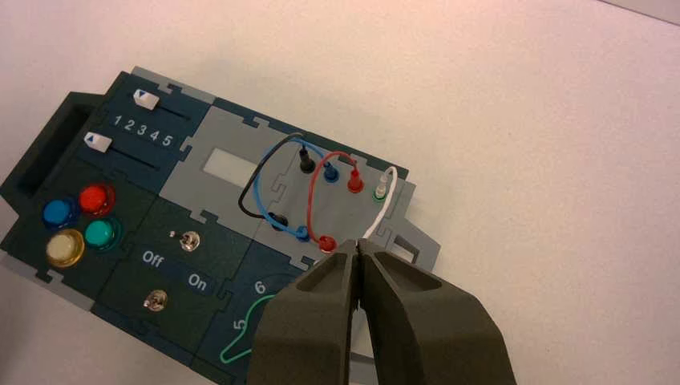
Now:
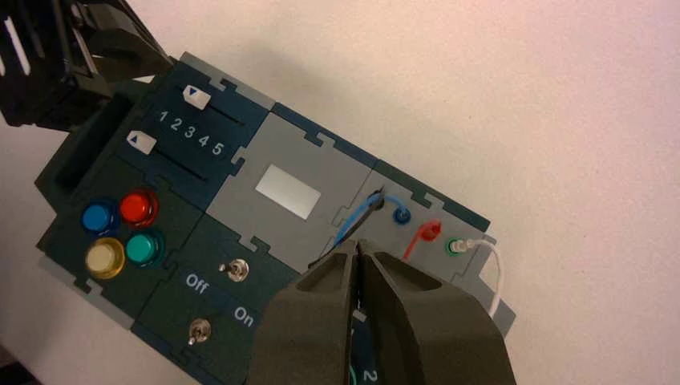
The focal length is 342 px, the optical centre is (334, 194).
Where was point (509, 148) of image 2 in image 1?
[432, 124]
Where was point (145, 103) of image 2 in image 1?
[101, 111]
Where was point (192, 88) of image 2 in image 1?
[141, 91]
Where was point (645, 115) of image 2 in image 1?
[540, 85]
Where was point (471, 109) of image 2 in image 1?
[395, 96]
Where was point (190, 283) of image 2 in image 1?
[146, 259]
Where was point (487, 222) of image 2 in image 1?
[407, 171]
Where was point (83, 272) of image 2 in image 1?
[44, 264]
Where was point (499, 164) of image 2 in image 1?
[426, 138]
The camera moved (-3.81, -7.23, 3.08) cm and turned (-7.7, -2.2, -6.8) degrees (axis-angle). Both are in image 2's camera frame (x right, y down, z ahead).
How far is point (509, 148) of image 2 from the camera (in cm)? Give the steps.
Match in image 1: (432, 124)
Lens distortion: small
Without the rotation = (432, 124) rotated by (7.7, 2.2, 6.8) degrees = (461, 87)
Shift in y = 87 - 148 = -61 px
Pixels from centre = 87 - 194 = -107 px
Depth = (focal length * move down - pixels from centre * move ahead) / shift = (342 * (-7.23) - (-107) * 3.08) / (-61) = (-2472.66 - (-329.56)) / (-61) = -2143.1 / (-61) = 35.1 cm
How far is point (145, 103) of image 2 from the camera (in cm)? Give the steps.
Match in image 1: (101, 111)
Lens distortion: small
Without the rotation = (101, 111) rotated by (7.7, 2.2, 6.8) degrees = (124, 36)
Shift in y = 36 - 103 = -67 px
Pixels from centre = 36 - 194 = -158 px
Depth = (focal length * move down - pixels from centre * move ahead) / shift = (342 * (-7.23) - (-158) * 3.08) / (-67) = (-2472.66 - (-486.64)) / (-67) = -1986.02 / (-67) = 29.6 cm
